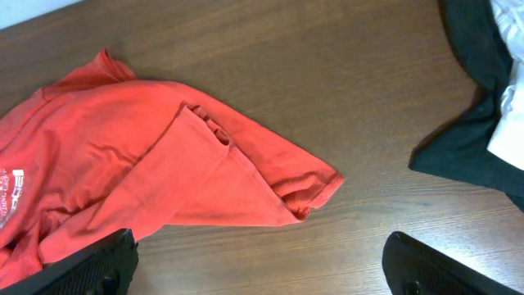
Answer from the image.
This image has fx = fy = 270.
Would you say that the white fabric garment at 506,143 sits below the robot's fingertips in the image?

No.

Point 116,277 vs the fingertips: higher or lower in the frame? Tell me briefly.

In the frame, point 116,277 appears lower than the fingertips.

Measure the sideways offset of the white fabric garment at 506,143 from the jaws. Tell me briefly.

Should be 30.4 cm right.

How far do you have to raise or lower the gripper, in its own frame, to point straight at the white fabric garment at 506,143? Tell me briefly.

You'd move 6.1 cm down.

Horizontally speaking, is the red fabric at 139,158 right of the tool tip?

No.

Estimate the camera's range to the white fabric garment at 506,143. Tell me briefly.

32.6 cm or so.

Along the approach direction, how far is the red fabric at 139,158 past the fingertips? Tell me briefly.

About 28.8 cm.

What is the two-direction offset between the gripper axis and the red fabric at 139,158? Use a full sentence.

It's 18.6 cm left and 11.4 cm down in the gripper's frame.

